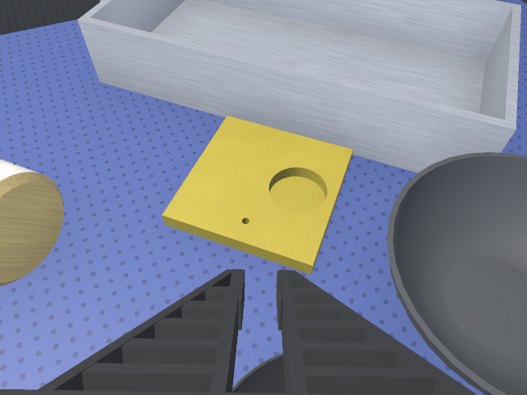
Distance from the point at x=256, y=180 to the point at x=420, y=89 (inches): 7
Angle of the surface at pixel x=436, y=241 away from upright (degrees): 51
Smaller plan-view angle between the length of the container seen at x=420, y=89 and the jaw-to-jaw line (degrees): 21
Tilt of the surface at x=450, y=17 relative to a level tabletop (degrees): 90
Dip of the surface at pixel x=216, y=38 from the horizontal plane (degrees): 0
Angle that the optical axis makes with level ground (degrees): 52
